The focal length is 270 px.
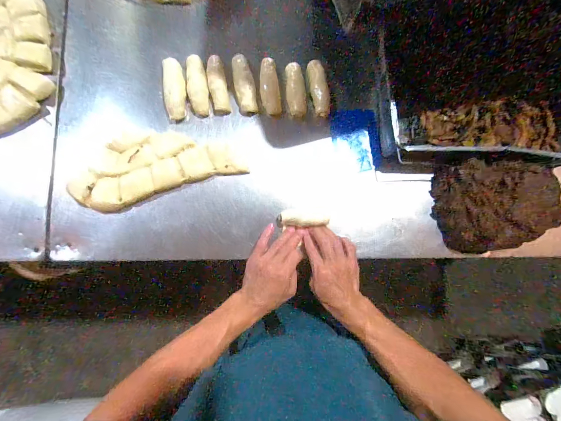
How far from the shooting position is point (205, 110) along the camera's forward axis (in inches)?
19.21

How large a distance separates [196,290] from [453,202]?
0.483 meters

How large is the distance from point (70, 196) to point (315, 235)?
41.7cm

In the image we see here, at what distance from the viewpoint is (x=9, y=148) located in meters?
0.470

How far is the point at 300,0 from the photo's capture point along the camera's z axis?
0.526 meters

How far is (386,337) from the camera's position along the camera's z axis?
0.390 meters

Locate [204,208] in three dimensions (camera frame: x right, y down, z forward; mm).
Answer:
(-136, -4, 488)

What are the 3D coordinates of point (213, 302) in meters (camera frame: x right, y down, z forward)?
(-0.118, 0.161, 0.480)

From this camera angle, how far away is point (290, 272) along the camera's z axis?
425 mm

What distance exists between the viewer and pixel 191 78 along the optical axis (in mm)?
480

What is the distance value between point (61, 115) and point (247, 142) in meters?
0.332

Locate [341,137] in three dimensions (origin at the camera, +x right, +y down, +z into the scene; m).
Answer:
(0.115, -0.136, 0.512)

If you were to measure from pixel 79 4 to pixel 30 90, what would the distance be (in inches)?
7.21

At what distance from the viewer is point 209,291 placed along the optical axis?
0.484m

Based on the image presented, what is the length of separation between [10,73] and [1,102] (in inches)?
2.13

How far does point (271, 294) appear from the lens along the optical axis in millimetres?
421

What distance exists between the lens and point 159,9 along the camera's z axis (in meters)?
0.500

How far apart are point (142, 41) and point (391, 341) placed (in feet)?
2.147
